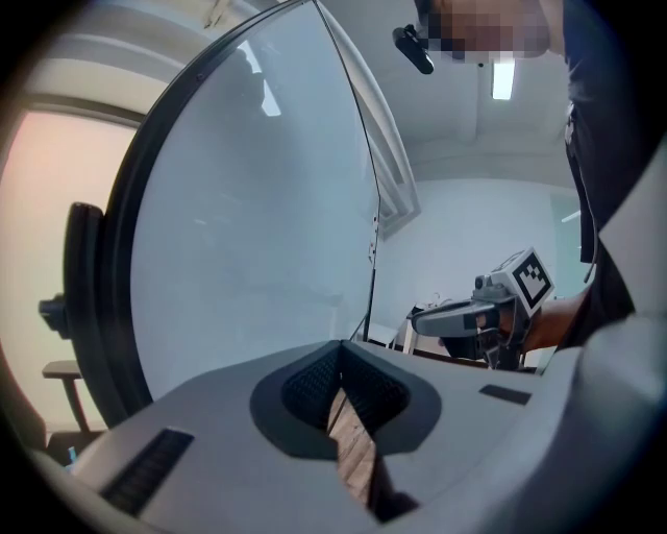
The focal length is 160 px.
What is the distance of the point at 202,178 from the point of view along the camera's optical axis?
0.088 m

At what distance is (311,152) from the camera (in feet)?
0.717

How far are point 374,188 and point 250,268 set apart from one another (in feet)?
3.070

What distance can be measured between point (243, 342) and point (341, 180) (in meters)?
0.377

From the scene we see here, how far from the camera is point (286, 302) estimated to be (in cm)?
20.6

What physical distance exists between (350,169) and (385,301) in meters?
1.966

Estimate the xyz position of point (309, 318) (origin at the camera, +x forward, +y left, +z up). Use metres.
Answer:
(0.273, 0.050, -0.096)

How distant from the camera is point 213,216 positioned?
0.103 meters

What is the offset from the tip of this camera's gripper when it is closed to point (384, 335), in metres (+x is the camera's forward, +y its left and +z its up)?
(1.575, -0.537, -0.753)

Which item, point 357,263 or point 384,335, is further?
point 384,335

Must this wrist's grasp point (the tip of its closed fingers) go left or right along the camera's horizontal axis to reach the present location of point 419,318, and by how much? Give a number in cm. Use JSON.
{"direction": "right", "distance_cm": 9.5}

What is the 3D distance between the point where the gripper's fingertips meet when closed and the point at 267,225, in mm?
137

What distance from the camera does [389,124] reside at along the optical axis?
731 mm

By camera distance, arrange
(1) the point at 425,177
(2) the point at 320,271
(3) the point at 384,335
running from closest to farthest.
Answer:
(2) the point at 320,271 → (3) the point at 384,335 → (1) the point at 425,177

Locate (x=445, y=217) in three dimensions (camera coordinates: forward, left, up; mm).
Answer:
(1761, -1411, 622)

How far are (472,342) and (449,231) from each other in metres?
2.059

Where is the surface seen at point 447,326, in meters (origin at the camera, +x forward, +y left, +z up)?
(0.157, -0.131, -0.073)

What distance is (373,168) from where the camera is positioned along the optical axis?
0.795m

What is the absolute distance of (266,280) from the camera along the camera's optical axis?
0.168 metres

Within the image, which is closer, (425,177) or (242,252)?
(242,252)

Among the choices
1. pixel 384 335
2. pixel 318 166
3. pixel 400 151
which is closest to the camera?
pixel 318 166

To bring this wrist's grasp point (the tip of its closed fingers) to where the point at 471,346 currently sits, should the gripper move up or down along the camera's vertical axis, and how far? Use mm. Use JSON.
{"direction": "down", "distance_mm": 64}

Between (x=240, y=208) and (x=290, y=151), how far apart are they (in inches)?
4.30

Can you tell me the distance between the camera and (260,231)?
0.152 metres

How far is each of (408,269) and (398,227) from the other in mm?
605

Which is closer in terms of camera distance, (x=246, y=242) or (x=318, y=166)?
(x=246, y=242)

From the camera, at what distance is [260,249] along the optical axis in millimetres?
155
